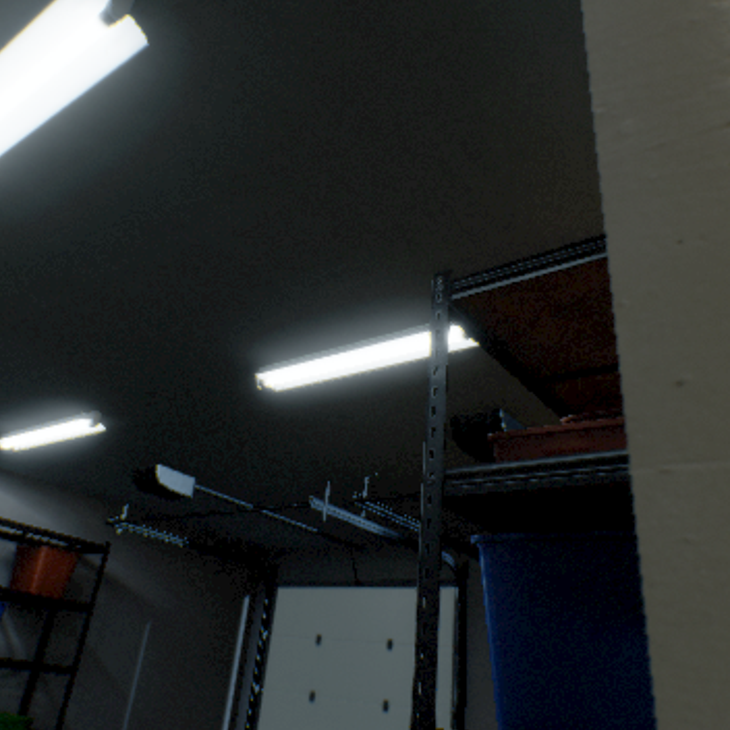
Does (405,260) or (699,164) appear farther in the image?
(405,260)

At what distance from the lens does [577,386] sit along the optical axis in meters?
2.07

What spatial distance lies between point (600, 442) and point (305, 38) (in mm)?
1166

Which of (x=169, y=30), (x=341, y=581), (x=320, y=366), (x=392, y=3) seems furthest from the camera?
(x=341, y=581)

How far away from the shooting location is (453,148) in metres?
1.88

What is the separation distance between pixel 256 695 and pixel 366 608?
5.39 ft

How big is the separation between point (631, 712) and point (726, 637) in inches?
38.3

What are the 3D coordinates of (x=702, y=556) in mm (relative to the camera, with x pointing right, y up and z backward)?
(201, -114, -415)

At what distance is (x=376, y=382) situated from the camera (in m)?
3.40

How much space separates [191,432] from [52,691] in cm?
315

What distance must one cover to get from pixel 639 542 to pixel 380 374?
2.87 metres

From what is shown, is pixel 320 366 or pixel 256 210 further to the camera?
pixel 320 366

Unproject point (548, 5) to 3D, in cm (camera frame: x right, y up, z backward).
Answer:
(41, 81, -146)

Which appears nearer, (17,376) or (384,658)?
(17,376)

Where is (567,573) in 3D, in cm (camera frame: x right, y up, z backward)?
(39, -40, -134)

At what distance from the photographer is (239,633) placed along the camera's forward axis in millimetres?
7585

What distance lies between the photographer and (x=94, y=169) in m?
2.10

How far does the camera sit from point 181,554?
281 inches

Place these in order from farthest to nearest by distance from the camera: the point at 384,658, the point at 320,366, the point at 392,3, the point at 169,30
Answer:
the point at 384,658 > the point at 320,366 > the point at 169,30 > the point at 392,3

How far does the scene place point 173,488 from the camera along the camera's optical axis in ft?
17.1

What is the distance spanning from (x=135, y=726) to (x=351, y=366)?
5209 millimetres

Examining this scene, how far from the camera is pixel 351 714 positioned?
655 cm

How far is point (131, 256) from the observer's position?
2541 mm
